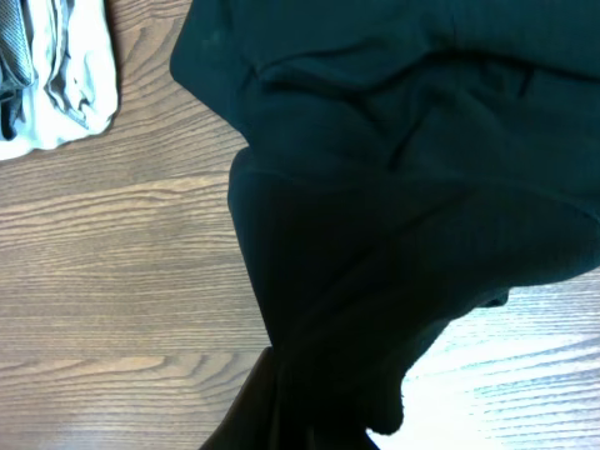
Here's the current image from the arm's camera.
Give the range difference of point (84, 379) relative to point (199, 261). Reply in plain English.
=> It's 5.4 centimeters deeper.
depth from camera for point (221, 228)
Reply in plain English.
=> Its depth is about 34.2 centimeters.
Distance of point (15, 291) from the lens? Reply in plain English.
=> Depth: 40.3 centimeters.
From where this photo was taken, how far away is point (73, 224)? Reply in plain English.
=> 37.3 centimeters.
In this picture, how far from the camera is point (406, 228)? Reply in plain English.
=> It's 26.5 centimeters away.
Checking: how far is point (554, 339) from my camera right now? Reply in plain English.
=> Estimated at 30.4 centimeters.
I need the actual distance from point (199, 261) to point (221, 228), not the on-screen one. Reply in plain English.
=> Looks like 3.8 centimeters.
How far is point (84, 379) from point (15, 291)? Reply in plain English.
=> About 11.2 centimeters, straight-line.
